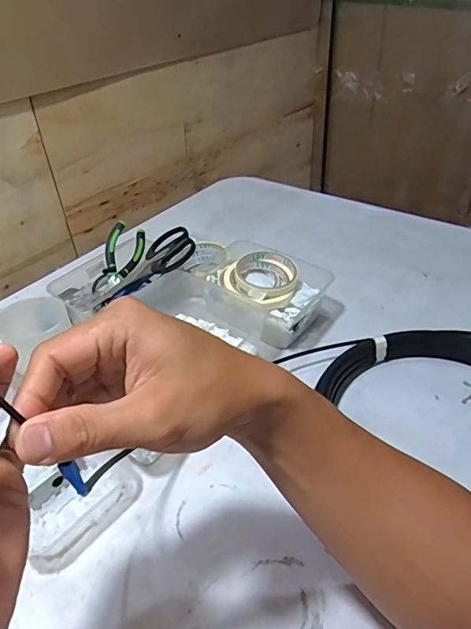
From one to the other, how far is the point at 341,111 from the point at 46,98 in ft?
3.20

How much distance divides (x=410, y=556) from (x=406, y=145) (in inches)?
53.28

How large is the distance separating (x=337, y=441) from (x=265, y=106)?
124.4cm

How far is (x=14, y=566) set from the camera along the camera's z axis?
0.20 meters

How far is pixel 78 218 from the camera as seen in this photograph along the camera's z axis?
921 mm

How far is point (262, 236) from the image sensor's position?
841 millimetres

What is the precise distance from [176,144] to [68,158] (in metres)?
0.29

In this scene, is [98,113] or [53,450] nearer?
[53,450]

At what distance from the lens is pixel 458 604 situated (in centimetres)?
26.7

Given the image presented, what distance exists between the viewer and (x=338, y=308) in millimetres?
661

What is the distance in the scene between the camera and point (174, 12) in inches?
35.82

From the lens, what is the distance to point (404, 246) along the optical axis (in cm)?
77.6

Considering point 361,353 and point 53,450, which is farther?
point 361,353

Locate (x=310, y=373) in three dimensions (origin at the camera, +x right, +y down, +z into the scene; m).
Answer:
(0.098, 0.077, 0.590)

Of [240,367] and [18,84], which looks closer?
[240,367]

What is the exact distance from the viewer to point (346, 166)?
5.017 ft

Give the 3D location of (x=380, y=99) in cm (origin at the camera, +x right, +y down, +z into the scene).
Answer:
(43.2, -63.8, 133.9)

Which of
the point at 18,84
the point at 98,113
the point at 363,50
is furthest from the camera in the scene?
the point at 363,50

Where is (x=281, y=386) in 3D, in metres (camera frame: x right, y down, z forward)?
(0.025, 0.040, 0.248)

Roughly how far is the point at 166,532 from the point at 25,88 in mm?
723

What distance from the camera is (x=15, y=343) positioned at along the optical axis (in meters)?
0.57

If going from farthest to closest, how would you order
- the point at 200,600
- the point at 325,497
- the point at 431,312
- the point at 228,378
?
the point at 431,312 → the point at 200,600 → the point at 325,497 → the point at 228,378

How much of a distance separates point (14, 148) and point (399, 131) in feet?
3.56
